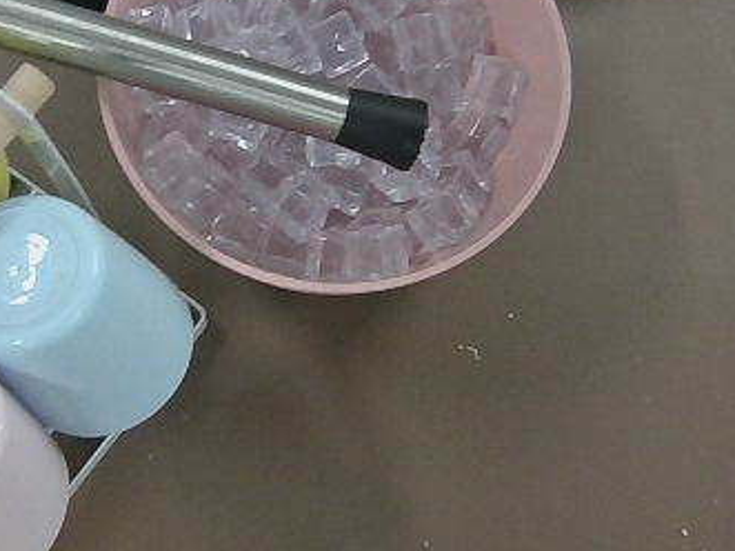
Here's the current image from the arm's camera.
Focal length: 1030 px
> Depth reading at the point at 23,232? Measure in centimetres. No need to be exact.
34 cm
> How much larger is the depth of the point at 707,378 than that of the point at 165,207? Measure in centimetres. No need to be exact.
8 cm
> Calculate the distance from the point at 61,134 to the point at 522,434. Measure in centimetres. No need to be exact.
27 cm
